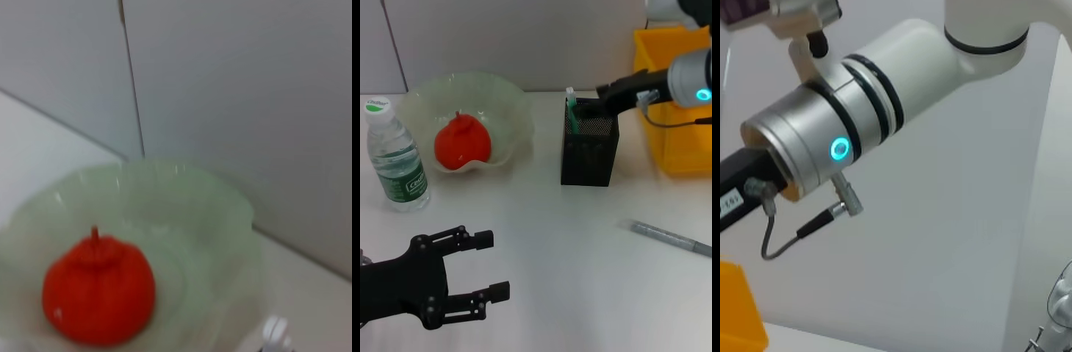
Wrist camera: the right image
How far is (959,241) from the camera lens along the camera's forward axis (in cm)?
84.6

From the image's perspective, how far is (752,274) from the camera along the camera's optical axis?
2.875 ft

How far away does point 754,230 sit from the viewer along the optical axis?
87.4cm

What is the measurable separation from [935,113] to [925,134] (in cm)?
2.7

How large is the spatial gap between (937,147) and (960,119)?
4.3 centimetres

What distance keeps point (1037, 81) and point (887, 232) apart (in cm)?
25.6

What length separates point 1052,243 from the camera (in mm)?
2521

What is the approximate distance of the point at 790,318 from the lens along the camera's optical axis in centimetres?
87.2

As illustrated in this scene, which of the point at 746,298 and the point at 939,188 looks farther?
the point at 939,188

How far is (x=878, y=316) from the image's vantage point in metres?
0.859

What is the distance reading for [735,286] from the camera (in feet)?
1.882

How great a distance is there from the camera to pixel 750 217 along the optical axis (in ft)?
2.866

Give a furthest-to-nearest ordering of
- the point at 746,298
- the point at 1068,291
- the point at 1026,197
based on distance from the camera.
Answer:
the point at 1068,291 > the point at 1026,197 > the point at 746,298

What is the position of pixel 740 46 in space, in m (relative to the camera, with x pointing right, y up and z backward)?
(-0.196, 0.163, -0.870)

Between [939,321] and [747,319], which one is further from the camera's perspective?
[939,321]

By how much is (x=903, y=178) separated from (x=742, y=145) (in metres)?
0.211

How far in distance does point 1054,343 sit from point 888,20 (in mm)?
1367

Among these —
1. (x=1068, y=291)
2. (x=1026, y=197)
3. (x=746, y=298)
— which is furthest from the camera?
(x=1068, y=291)

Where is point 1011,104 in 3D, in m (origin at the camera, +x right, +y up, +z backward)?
(0.137, 0.085, -0.839)

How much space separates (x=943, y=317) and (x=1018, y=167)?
205 millimetres

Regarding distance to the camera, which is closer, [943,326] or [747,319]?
[747,319]

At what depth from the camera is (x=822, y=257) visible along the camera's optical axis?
34.06 inches

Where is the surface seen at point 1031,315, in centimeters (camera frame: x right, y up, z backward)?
(49.2, -50.8, -252.6)
